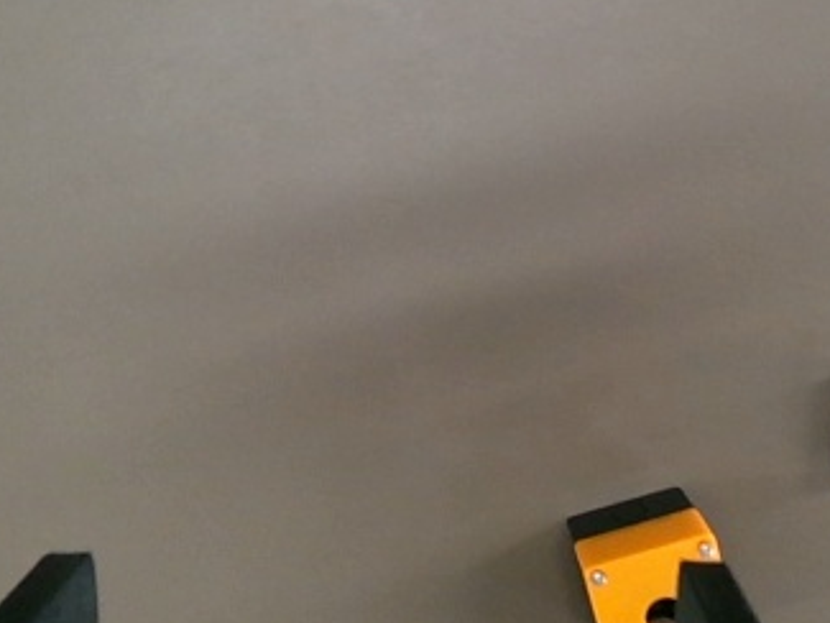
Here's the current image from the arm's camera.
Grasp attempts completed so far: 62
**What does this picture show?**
A mostly bare grey-brown surface with an orange and black object at the lower right and dark gripper fingertips at the bottom edge.

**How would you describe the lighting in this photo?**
The lighting is dim and soft, with blurry shadows across the surface.

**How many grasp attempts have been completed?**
62 grasp attempts

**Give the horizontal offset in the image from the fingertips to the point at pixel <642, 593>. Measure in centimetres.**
11.0 cm to the right

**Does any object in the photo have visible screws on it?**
Yes, it does.

